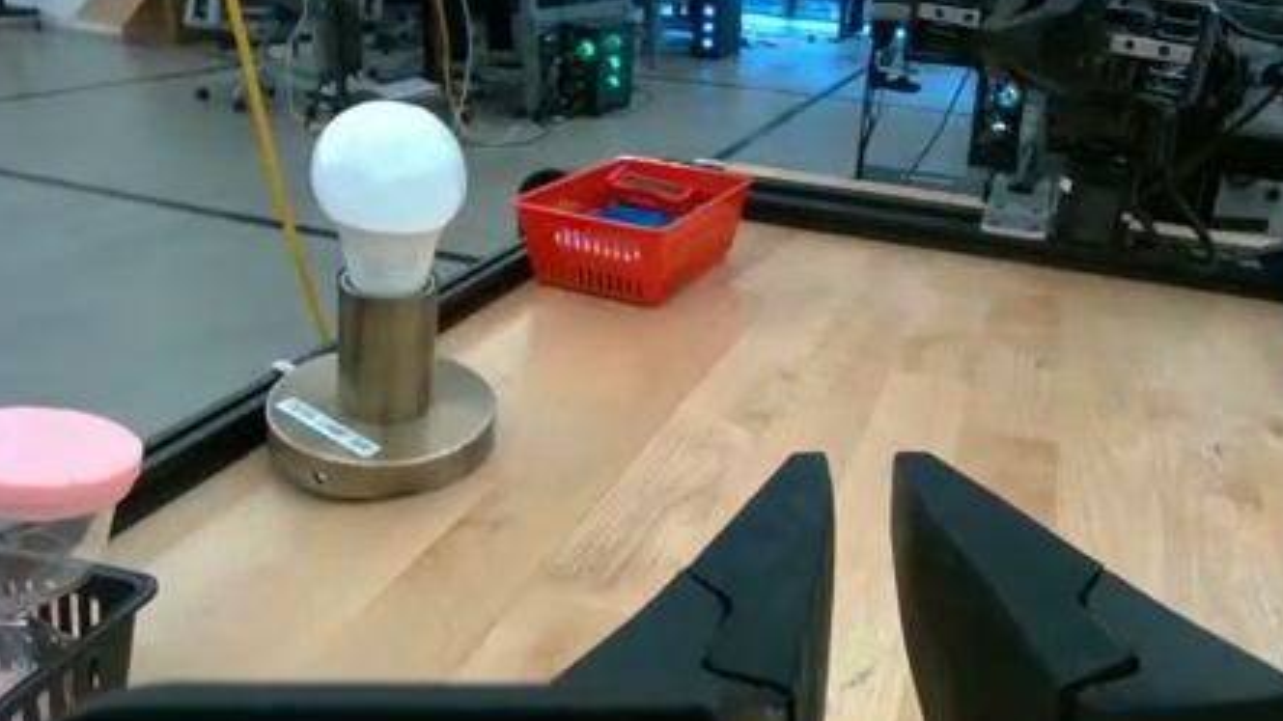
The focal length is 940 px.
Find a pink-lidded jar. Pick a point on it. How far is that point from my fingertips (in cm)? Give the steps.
Where the fingertips would meet: pixel (853, 484), depth ≈ 11.0 cm
Pink-lidded jar: pixel (27, 467), depth ≈ 21.8 cm
Ahead = object depth - fingertip depth = 21.8 - 11.0 = 10.8 cm
Right of the fingertips ≈ -18.4 cm
Down from the fingertips ≈ 1.6 cm
Distance = √(ahead² + right² + down²) = √(10.8² + (-18.4)² + 1.6²) = 21.4 cm
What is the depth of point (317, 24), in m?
3.840
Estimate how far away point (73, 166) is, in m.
3.512
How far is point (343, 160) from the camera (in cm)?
35.6
